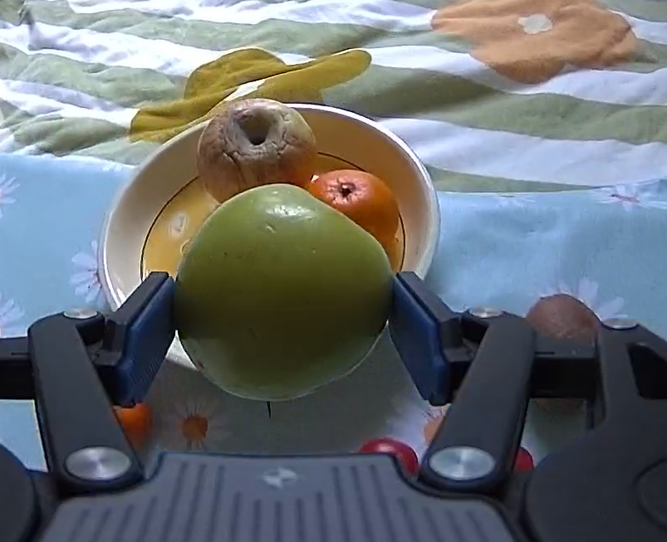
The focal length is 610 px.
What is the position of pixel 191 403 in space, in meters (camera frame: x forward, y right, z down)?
(0.326, -0.075, 0.074)

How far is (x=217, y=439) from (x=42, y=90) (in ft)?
2.37

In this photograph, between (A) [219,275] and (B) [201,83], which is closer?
(A) [219,275]

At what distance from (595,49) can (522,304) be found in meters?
0.54

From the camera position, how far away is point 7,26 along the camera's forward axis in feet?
3.10

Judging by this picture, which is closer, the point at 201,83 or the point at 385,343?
the point at 385,343

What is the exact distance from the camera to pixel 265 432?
31.4cm

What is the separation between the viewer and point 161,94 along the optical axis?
785mm

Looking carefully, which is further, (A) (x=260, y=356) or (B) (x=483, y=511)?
(A) (x=260, y=356)

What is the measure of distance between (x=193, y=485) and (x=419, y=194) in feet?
1.01

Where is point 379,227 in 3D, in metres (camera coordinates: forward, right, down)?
(0.338, 0.025, -0.023)

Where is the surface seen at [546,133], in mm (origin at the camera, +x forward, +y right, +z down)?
(659, 242, -146)

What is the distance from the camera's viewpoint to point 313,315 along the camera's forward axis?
0.411 feet

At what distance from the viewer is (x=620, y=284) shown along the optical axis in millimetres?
340

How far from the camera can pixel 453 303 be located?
348 millimetres

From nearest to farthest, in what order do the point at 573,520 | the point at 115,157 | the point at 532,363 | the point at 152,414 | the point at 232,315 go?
the point at 573,520
the point at 532,363
the point at 232,315
the point at 152,414
the point at 115,157

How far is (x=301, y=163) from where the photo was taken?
353 mm

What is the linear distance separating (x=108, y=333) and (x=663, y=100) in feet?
2.41

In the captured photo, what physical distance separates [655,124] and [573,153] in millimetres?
117

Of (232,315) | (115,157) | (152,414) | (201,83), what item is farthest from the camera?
(201,83)

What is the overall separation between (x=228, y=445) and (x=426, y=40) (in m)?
0.63

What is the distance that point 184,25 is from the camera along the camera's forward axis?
2.874 ft

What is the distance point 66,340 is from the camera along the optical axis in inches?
3.57
